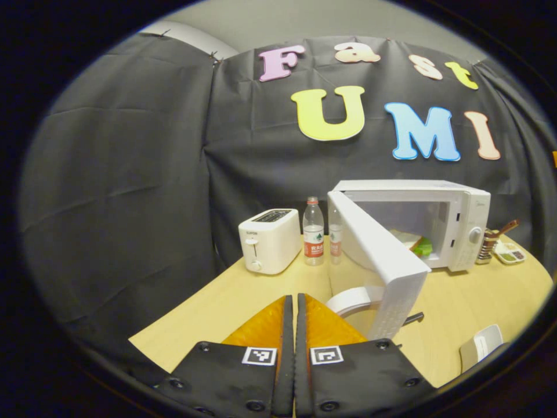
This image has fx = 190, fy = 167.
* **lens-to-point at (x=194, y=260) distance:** 33.0 inches
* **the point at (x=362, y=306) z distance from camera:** 4.6 inches
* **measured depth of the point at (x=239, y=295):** 17.6 inches
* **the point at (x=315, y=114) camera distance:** 29.3 inches
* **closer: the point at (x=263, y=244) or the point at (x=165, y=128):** the point at (x=263, y=244)
